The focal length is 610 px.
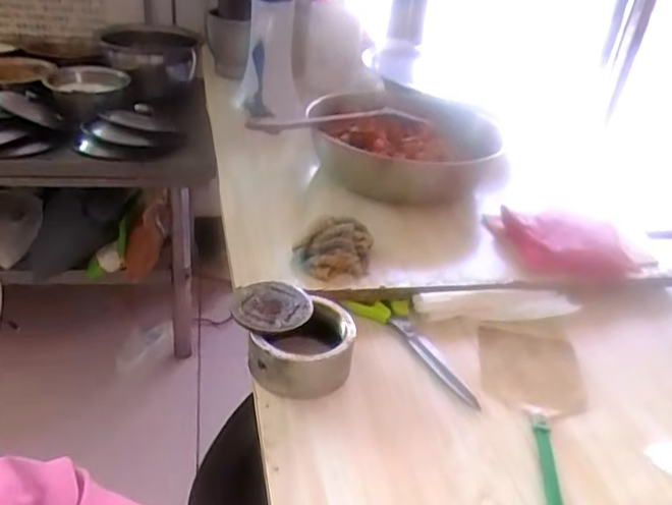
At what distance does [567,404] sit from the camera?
0.61 metres

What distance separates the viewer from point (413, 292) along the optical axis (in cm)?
70.9

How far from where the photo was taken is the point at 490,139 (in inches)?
41.49

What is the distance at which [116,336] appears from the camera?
5.198ft

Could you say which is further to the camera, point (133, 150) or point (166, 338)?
point (166, 338)

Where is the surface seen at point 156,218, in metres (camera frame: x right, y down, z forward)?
(-0.404, -0.077, 1.370)

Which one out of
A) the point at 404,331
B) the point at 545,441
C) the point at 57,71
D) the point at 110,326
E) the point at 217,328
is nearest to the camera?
the point at 545,441

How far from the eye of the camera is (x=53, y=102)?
1272 millimetres

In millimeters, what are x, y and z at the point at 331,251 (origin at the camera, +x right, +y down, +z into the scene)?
(-5, -1, 702)

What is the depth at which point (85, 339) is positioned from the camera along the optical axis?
1.56m

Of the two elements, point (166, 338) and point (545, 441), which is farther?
point (166, 338)

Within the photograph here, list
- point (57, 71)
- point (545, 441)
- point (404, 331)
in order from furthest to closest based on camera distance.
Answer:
point (57, 71) → point (404, 331) → point (545, 441)

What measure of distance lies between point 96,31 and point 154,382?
0.93 meters

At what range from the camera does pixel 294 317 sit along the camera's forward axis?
0.62m

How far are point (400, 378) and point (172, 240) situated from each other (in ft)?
3.10

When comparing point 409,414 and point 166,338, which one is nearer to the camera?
point 409,414

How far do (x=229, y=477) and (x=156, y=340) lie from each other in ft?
2.99

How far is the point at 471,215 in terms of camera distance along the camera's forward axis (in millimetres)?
903

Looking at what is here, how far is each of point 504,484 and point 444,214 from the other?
0.45 m

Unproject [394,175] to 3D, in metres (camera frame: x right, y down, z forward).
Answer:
(0.081, -0.106, 0.841)

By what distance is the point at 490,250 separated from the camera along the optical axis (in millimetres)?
832

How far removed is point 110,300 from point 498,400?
1171mm

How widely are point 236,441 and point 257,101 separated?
0.65 metres
